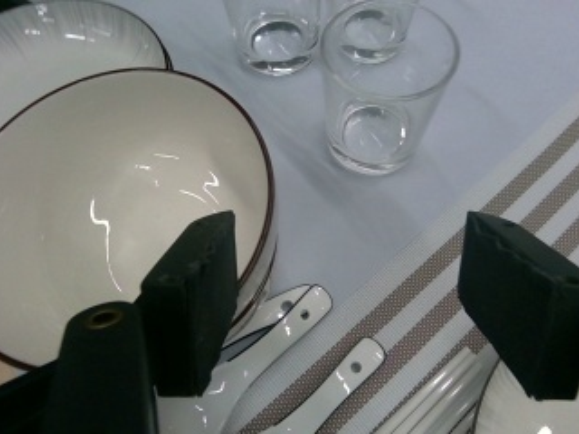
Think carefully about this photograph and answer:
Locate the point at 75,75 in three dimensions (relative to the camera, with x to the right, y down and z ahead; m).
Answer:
(-0.166, -0.111, 0.315)

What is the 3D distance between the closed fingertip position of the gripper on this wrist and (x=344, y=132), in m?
0.135

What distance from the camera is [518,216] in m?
0.244

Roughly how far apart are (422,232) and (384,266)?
0.034m

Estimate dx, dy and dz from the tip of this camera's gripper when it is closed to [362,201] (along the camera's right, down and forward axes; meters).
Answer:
(0.033, -0.017, 0.147)

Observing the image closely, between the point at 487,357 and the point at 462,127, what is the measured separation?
0.158m

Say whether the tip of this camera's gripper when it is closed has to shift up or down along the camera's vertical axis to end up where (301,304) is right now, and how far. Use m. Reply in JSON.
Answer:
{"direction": "down", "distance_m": 0.043}

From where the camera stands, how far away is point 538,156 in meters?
0.261

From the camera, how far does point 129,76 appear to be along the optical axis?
187mm

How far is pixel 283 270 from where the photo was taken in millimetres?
243

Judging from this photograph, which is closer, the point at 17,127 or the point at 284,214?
the point at 17,127

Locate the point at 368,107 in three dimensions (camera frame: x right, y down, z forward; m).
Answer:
(0.041, -0.056, 0.200)

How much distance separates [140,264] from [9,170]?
0.074 meters

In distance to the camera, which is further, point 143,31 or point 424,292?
point 143,31

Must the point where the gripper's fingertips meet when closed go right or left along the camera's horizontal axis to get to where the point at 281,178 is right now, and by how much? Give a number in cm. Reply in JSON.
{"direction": "left", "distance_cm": 2.1}

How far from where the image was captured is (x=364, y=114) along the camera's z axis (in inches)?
8.17

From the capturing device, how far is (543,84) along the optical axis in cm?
28.6

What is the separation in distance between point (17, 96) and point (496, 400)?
1.238ft

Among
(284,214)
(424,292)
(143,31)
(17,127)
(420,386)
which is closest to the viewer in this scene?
(17,127)

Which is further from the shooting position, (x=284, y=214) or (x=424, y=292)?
(x=284, y=214)

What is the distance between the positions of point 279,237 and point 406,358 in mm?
104

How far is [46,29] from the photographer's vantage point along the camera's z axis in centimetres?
31.4

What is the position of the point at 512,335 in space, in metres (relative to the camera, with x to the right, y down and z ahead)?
(0.046, 0.024, 0.078)

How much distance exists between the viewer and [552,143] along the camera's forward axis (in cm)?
26.4

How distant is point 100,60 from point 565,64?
0.364 metres

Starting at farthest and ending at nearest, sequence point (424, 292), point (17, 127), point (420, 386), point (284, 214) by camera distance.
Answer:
point (284, 214) → point (424, 292) → point (420, 386) → point (17, 127)

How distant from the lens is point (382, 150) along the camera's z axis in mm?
239
